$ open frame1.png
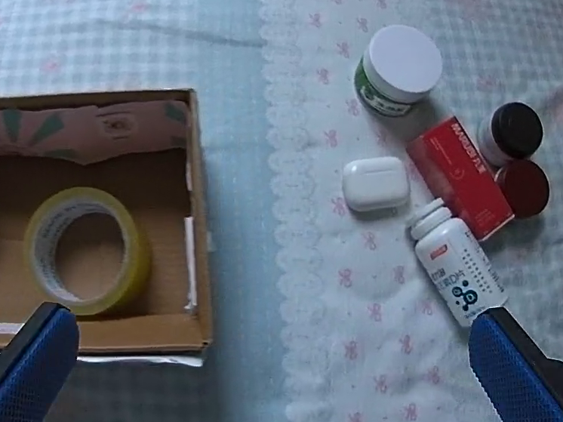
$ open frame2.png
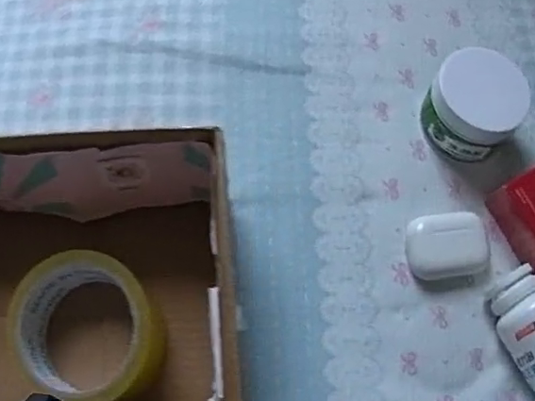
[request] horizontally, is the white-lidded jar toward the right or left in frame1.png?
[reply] Right
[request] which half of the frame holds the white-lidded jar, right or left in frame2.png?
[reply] Right
